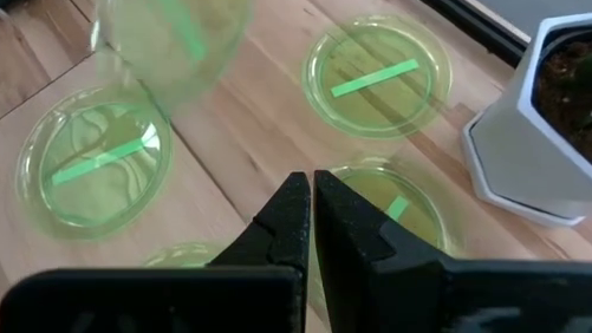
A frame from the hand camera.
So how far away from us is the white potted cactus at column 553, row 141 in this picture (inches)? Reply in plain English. From the viewpoint of this photo, the white potted cactus at column 553, row 141 is 9.2 inches away.
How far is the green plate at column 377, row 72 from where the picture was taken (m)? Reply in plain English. The depth of the green plate at column 377, row 72 is 0.430 meters.
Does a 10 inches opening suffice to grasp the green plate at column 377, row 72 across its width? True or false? True
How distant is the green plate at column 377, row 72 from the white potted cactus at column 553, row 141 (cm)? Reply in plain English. The actual distance between the white potted cactus at column 553, row 141 and the green plate at column 377, row 72 is close to 21.4 centimeters.
